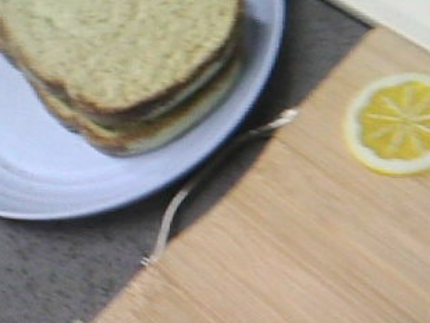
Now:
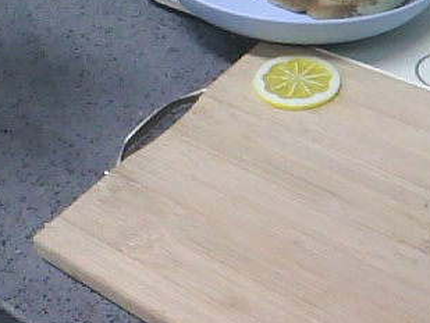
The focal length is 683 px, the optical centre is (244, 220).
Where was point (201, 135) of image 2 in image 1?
[264, 210]
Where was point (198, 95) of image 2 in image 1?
[271, 124]
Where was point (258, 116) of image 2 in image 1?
[342, 181]
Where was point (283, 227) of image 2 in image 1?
out of view
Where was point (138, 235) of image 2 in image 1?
out of view
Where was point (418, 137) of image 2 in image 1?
out of view
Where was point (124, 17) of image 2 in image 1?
out of view
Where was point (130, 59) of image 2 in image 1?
hidden
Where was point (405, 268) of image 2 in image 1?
out of view
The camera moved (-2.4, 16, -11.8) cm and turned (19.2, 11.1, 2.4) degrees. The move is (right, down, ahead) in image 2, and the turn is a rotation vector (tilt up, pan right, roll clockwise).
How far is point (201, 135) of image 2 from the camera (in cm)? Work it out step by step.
Match in image 1: (264, 210)
Lens distortion: small
Without the rotation = (264, 210) rotated by (-19.2, -11.1, -2.4) degrees = (131, 451)
Disparity in y = 451 − 135 = 316 px
Pixels from centre = 451 − 220 = 231 px
Depth = (focal length × move down − pixels from centre × move ahead) / disparity = (683 × 16 − 231 × (-11.8)) / 316 = (10928 − (-2725.8)) / 316 = 13653.8 / 316 = 43.2 cm
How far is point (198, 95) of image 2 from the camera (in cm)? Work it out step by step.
Match in image 1: (271, 124)
Lens distortion: small
Without the rotation = (271, 124) rotated by (-19.2, -11.1, -2.4) degrees = (137, 358)
Disparity in y = 358 − 95 = 263 px
Pixels from centre = 358 − 220 = 138 px
Depth = (focal length × move down − pixels from centre × move ahead) / disparity = (683 × 16 − 138 × (-11.8)) / 263 = (10928 − (-1628.4)) / 263 = 12556.4 / 263 = 47.7 cm
